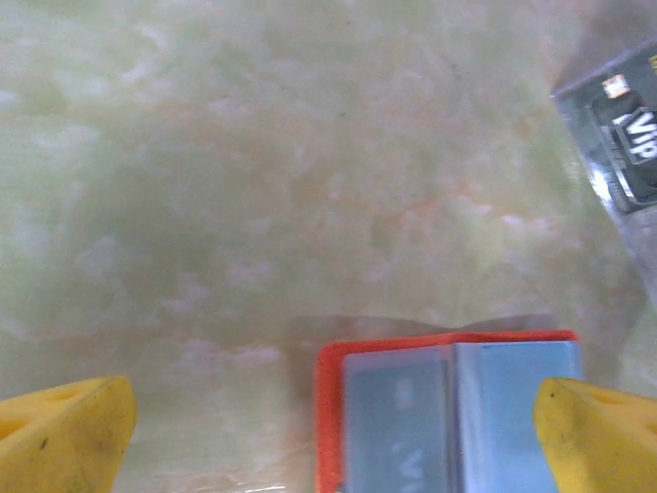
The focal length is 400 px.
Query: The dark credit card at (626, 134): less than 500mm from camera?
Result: yes
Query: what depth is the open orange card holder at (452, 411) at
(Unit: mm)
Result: Looks like 169mm.
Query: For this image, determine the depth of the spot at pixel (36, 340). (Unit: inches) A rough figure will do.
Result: About 5in from the camera.
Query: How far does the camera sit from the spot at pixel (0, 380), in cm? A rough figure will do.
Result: Maybe 12cm.
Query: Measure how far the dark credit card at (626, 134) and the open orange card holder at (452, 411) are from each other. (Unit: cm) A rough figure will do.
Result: About 20cm apart.
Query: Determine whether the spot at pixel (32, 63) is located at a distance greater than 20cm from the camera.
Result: no
